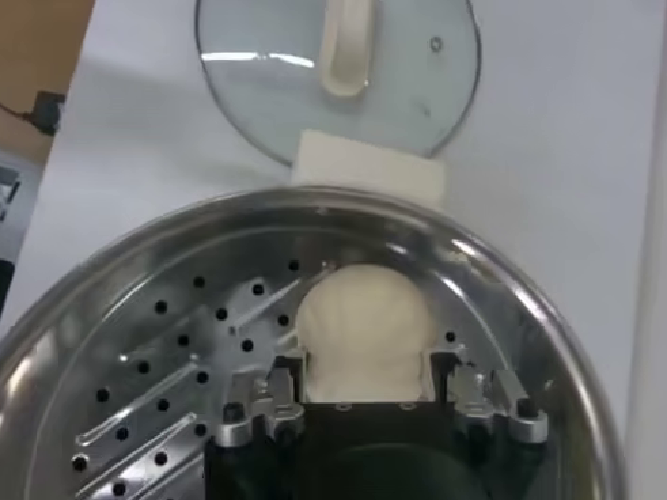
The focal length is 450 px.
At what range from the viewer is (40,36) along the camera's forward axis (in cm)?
110.7

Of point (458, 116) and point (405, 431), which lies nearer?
point (405, 431)

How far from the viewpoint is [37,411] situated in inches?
8.90

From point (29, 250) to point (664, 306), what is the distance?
62.3cm

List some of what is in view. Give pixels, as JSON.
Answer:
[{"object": "glass lid", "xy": [247, 83]}, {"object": "cream-white baozi", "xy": [364, 328]}]

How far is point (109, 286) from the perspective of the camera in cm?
22.8

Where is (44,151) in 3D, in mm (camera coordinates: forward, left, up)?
(1071, 684, 233)

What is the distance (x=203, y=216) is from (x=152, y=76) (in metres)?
0.258

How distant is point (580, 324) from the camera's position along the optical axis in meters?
0.452

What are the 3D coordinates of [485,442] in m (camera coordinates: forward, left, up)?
(0.144, -0.050, -0.063)

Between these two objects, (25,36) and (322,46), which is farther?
(25,36)

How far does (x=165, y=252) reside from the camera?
0.784 ft

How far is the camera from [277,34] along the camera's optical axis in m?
0.440

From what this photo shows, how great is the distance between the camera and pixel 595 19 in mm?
502

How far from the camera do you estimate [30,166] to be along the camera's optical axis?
888 mm

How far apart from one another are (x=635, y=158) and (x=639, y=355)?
0.216m

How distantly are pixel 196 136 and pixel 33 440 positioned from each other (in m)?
0.278
